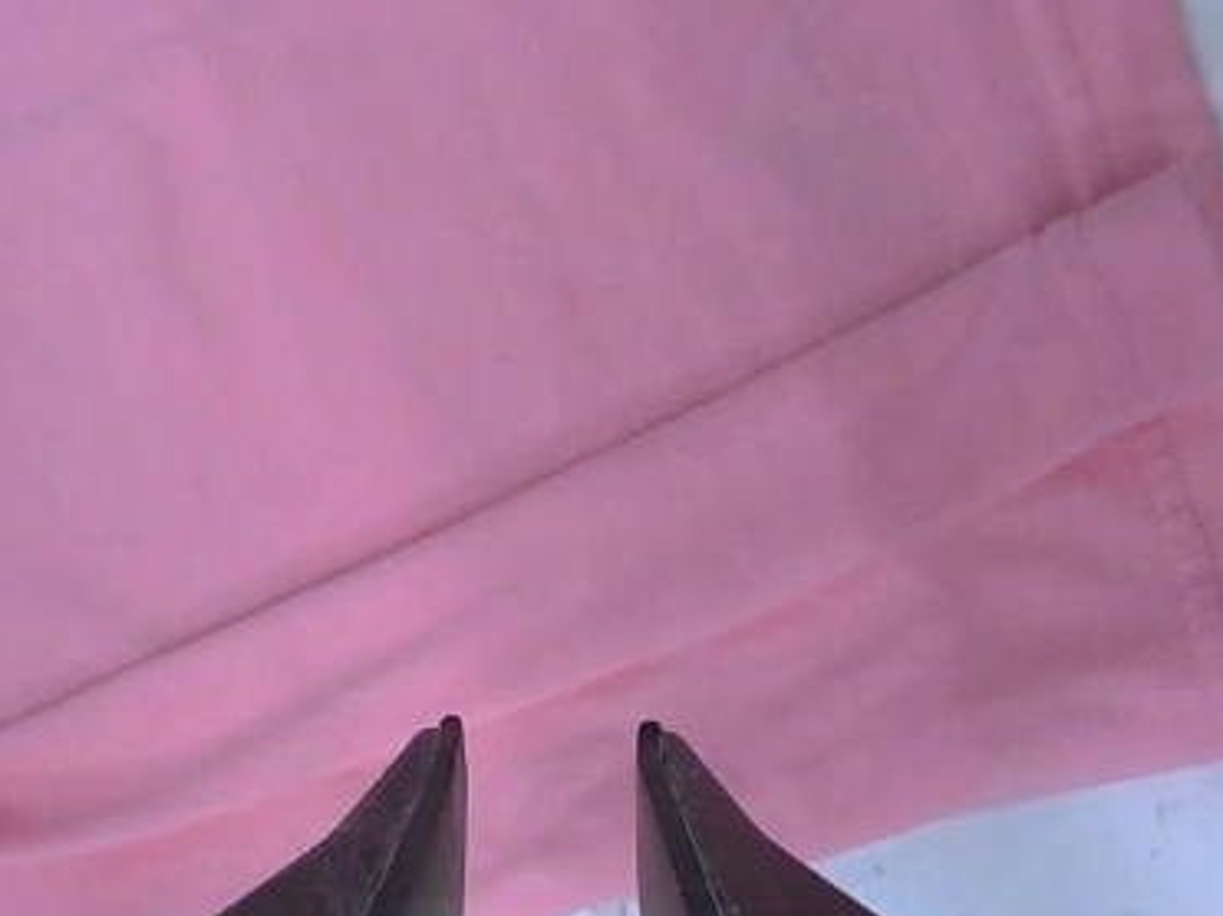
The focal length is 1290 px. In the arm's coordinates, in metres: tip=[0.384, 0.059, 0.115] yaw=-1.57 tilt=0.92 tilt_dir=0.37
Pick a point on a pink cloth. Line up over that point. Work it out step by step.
Pink cloth: pixel (186, 291)
Where the gripper would land: (786, 680)
Error right in the image ≈ -0.137 m
Error up in the image ≈ 0.083 m
Image right, in the arm's axes = (cos(yaw), sin(yaw)) = (cos(-1.57), sin(-1.57)) = (0.001, -1.000)
Image up, in the arm's axes = (-sin(yaw), cos(yaw)) = (1.000, 0.001)
Move = error right × image right + error up × image up = -0.137 × (0.001, -1.000) + 0.083 × (1.000, 0.001) = (0.083, 0.137) m
New position = tip + move = (0.384, 0.059) + (0.083, 0.137) = (0.467, 0.196) m
Distance to move = √(0.083² + 0.137²) = 0.160 m
Already lined up (within 0.02 m)? 0.160 ≥ 0.02, so no
